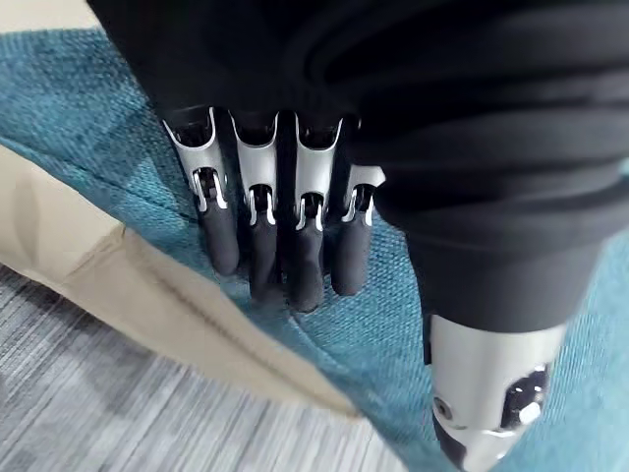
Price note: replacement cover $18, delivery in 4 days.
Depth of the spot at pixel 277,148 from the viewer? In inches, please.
about 4.1 in

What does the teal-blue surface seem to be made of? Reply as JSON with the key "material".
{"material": "woven fabric"}

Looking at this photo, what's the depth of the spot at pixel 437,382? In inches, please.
about 3.2 in

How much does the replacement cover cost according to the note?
It costs $18.

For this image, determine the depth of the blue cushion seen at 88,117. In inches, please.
about 4.2 in

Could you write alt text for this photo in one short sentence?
A black and silver robotic hand reaches down over blue and beige material above a grey streaked floor.

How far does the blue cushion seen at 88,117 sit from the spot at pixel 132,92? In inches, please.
about 0.7 in

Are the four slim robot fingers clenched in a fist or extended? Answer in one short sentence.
The four fingers are extended rather than clenched in a fist.

